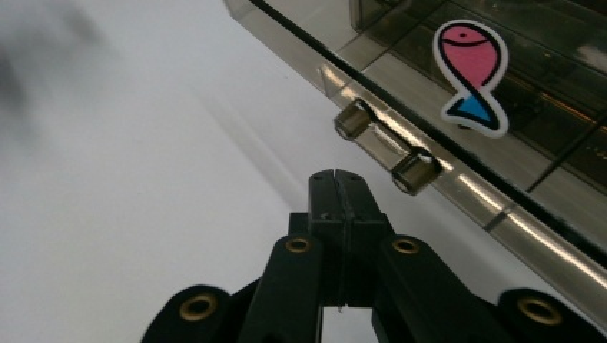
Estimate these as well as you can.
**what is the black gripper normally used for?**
it's normally used for grabbing and holding things.

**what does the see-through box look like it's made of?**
it looks like it's made of clear, slightly tinted plastic.

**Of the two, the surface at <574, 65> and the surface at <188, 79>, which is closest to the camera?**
surface at <574, 65>

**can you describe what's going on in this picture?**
a black gripper with brass-colored joints points in from the bottom over a plain, pale surface. at the upper right is a see-through plastic container with a latch or hinge-like part on its edge and a fish-shaped sticker on top. there's also a blurry dark patch at the upper left.

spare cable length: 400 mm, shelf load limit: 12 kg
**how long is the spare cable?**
400 mm

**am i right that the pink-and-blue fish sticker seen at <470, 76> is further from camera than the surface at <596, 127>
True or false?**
False.

